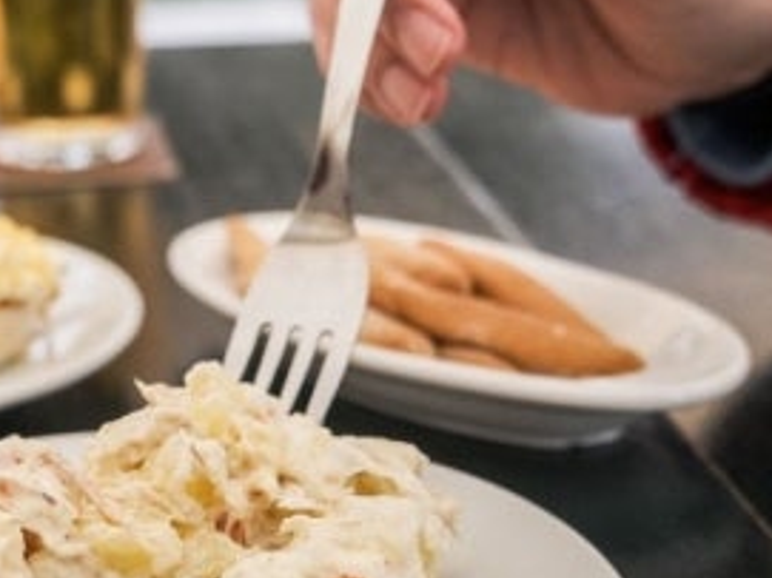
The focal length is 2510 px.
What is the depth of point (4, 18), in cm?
92.3
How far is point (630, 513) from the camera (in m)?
0.58
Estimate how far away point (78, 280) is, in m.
0.71
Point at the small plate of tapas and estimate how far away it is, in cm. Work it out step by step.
Location: (494, 331)
Endpoints: (169, 257), (739, 382)
Apparent span = √((739 - 169)² + (382 - 257)²) = 584 px
Physical span ≈ 14.7 cm
Distance from the camera = focal length · physical span / apparent span = 2510 · 14.7 / 584 = 63.2 cm
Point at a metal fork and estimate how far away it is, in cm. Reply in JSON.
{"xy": [323, 220], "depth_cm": 63.1}
